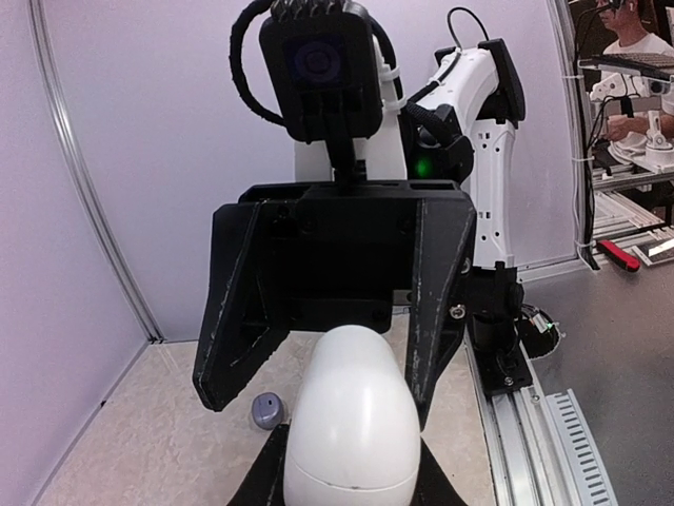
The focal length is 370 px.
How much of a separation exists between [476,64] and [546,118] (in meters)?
0.329

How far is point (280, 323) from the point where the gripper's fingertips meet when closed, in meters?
0.075

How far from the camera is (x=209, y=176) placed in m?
0.695

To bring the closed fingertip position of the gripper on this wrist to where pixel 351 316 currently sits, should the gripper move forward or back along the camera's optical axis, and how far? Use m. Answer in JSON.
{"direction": "forward", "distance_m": 0.073}

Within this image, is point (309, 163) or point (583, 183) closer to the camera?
point (309, 163)

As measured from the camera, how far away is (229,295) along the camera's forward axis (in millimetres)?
118

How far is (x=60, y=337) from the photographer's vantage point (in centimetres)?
59.7

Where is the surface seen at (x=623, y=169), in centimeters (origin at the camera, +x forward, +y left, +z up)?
(95.5, -94.3, 27.8)

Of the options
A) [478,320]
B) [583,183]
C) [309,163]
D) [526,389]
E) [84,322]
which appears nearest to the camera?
[309,163]

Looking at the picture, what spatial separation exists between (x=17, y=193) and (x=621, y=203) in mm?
1431

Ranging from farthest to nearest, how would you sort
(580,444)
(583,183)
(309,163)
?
(583,183)
(580,444)
(309,163)

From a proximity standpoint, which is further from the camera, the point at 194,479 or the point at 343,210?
the point at 194,479

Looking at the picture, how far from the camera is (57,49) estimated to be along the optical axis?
1.959 ft

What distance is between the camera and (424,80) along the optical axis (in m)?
0.580

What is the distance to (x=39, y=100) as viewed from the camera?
0.596 metres

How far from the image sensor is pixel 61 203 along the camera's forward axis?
0.658 metres

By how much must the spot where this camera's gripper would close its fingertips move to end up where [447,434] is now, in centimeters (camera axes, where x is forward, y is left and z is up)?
(31.9, -13.4, -17.5)

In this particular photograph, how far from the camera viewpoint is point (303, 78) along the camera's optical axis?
0.364 feet

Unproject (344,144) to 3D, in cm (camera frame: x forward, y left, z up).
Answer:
(14.1, -0.3, 4.2)

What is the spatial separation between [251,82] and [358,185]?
1.848 feet

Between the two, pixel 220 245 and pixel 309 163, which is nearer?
pixel 220 245

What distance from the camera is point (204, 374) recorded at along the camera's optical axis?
0.099 m

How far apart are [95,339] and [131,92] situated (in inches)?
21.20

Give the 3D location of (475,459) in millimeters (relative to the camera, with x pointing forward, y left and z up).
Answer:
(369, -160, -239)

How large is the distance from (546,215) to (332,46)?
2.223 feet

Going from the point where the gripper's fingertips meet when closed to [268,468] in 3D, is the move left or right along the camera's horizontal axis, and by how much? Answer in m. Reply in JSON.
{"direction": "left", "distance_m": 0.017}

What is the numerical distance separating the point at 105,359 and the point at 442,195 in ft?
2.775
